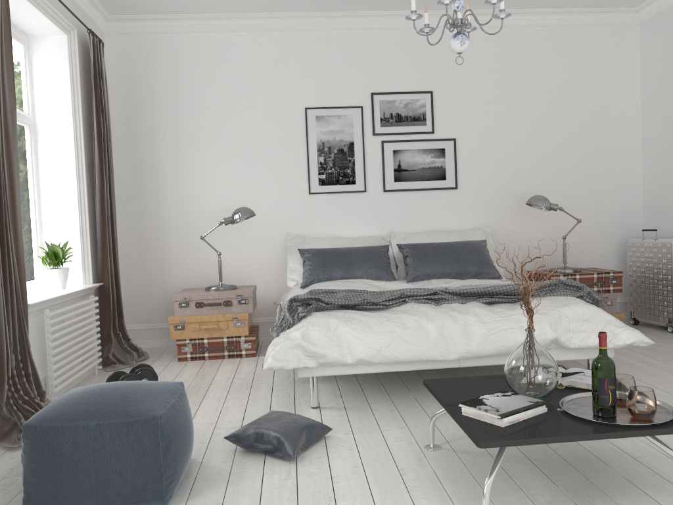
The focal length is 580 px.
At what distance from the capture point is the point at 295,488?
2.34 metres

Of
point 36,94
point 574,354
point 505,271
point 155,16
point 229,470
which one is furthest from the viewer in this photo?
point 505,271

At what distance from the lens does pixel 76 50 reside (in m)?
4.57

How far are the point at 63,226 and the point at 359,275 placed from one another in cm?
238

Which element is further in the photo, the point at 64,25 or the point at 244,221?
the point at 244,221

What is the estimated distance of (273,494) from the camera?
230cm

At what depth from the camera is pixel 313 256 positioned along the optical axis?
16.4ft

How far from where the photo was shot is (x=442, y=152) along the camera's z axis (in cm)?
559

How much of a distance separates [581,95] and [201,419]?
4.67 meters

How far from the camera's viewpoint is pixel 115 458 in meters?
2.13

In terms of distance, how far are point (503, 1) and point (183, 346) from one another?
11.3 ft

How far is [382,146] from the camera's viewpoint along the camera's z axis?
218 inches

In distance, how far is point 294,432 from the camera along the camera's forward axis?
8.84 feet

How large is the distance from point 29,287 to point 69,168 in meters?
0.96

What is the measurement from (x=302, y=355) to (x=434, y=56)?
11.7ft

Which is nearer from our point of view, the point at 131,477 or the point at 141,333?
the point at 131,477

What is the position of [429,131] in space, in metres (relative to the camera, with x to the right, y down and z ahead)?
(0.89, -1.15, 5.57)

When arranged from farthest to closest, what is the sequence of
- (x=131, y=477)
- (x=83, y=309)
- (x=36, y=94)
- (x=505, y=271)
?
(x=505, y=271)
(x=36, y=94)
(x=83, y=309)
(x=131, y=477)

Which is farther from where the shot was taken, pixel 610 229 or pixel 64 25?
pixel 610 229

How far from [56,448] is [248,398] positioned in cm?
160

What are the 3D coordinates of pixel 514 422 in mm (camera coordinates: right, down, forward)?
(635, 607, 2082)

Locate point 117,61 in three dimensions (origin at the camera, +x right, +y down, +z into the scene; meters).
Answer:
(-2.00, -1.75, 5.33)

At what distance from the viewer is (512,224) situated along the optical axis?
18.6ft
